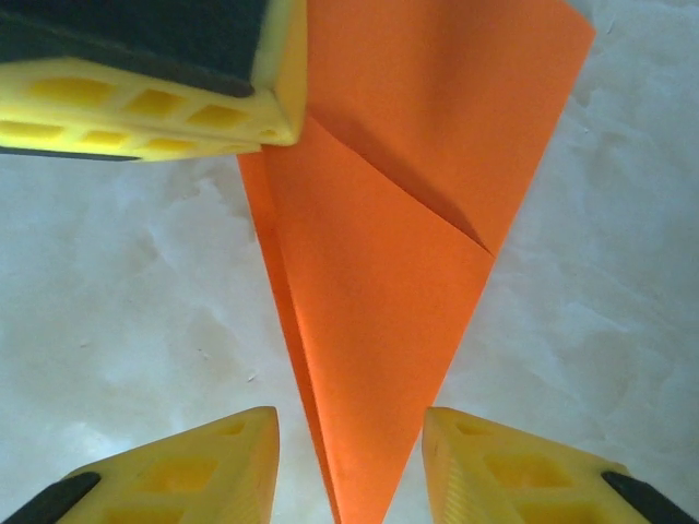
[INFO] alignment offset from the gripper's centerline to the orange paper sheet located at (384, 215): 0.01 meters to the right; 0.03 meters up
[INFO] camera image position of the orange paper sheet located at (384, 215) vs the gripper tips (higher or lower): higher
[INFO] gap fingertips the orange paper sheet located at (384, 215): 0.07 meters
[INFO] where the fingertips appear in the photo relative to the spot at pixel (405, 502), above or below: above
